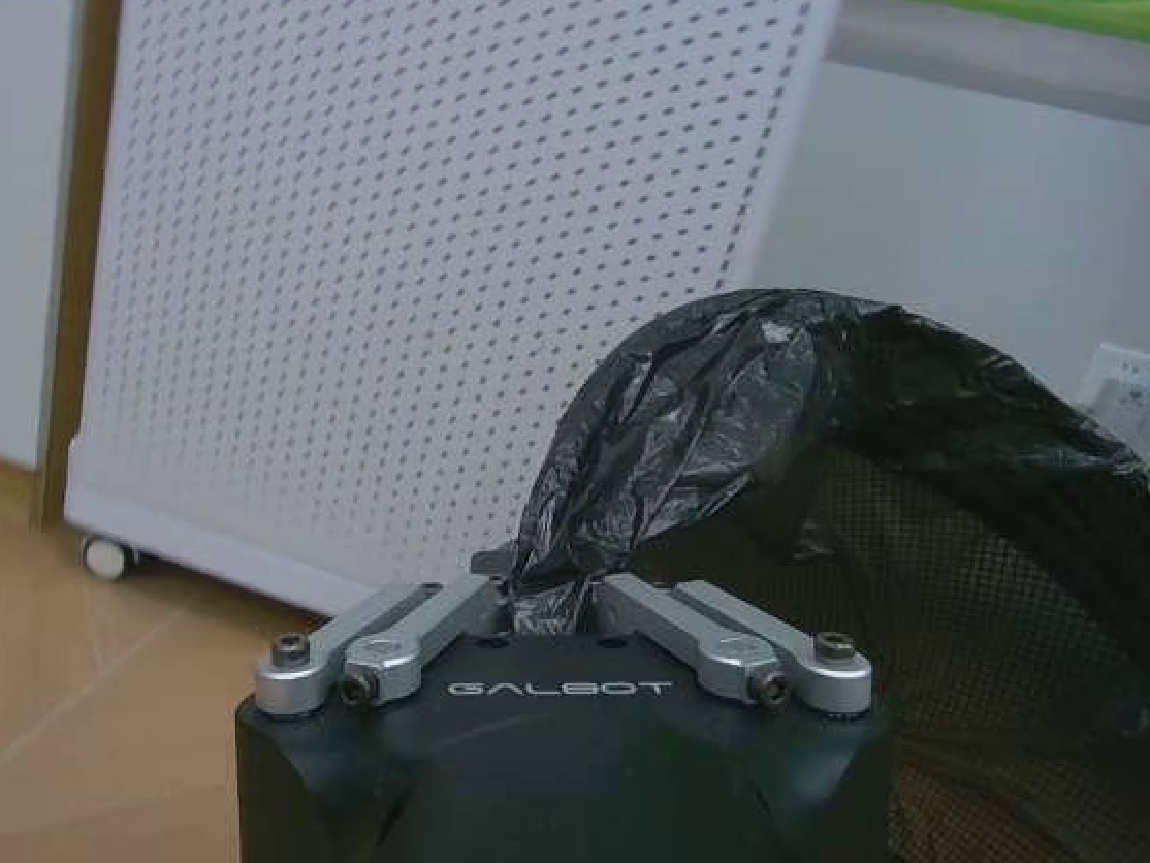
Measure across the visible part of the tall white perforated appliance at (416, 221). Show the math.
True size ≈ 53.7 cm
Edge pixels: (106, 186), (752, 259)
Size in the image = √((752 - 106)² + (259 - 186)²) = 650 px
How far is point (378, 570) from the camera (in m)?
0.726
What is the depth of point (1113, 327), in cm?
99.3
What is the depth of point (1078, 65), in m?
0.939
